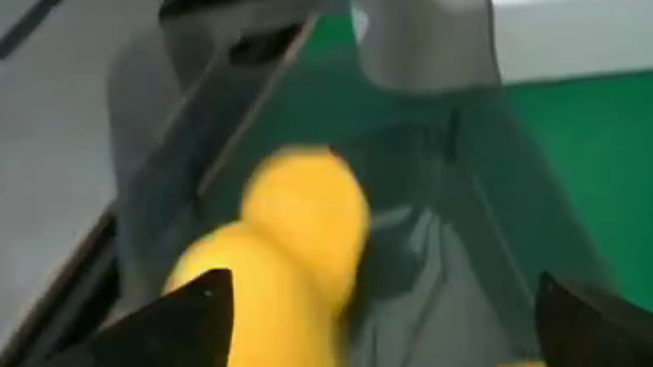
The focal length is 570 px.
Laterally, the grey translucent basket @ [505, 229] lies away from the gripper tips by 7 cm right.
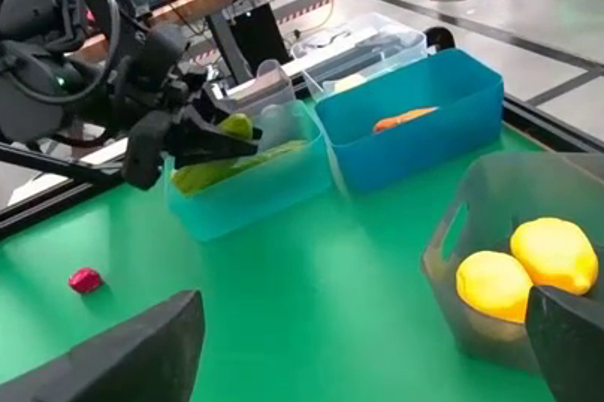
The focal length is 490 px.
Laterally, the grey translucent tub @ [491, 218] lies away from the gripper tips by 13 cm right.
